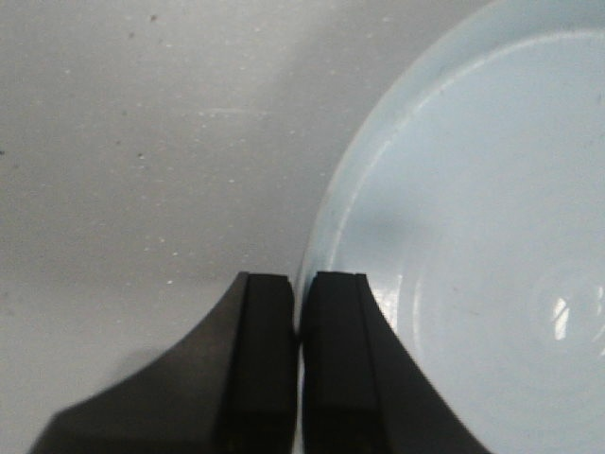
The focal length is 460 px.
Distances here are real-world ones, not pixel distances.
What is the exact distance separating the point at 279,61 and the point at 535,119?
81 mm

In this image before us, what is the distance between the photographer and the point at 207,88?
5.79 inches

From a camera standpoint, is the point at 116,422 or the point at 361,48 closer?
the point at 116,422

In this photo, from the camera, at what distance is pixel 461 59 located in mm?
138

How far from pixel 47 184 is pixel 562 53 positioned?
0.530 feet

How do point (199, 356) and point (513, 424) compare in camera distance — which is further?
point (513, 424)

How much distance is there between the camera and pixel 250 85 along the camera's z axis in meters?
0.149

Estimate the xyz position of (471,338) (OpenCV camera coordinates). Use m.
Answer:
(0.054, 0.042, 0.150)

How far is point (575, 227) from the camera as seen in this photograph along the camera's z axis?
5.76 inches

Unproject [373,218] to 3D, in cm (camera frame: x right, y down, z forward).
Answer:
(2.2, 0.4, 14.1)

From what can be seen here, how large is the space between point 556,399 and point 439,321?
50 mm

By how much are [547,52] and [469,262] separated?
0.219 feet

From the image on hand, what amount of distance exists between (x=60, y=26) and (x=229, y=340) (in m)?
0.113

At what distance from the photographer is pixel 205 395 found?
0.069 meters

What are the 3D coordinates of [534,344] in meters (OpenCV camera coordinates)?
(0.075, 0.045, 0.151)

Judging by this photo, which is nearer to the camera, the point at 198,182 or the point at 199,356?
the point at 199,356

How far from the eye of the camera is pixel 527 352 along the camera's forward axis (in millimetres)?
152

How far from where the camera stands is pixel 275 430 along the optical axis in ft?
0.240

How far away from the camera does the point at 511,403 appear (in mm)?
155

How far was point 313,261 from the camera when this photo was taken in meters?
0.143

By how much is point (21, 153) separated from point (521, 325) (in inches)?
6.52
